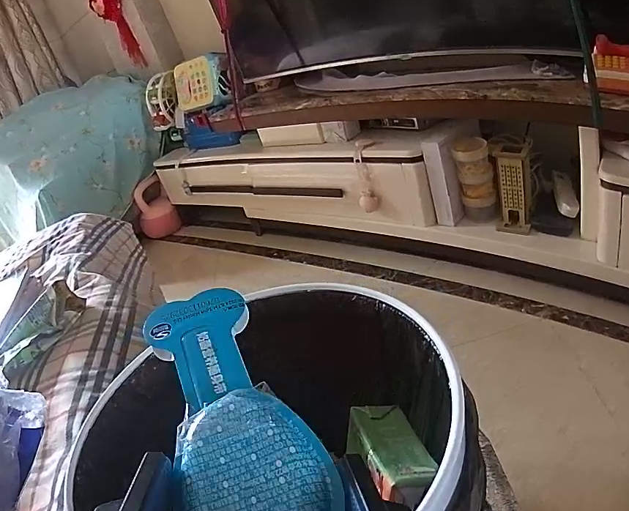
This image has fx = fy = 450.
[INFO] depth reading for the carton near (386, 438): 0.7 feet
[INFO] point (624, 453) vs point (158, 197) farther: point (158, 197)
[INFO] camera-to-blue paddle-shaped packet near (252, 474) distance: 0.3 feet
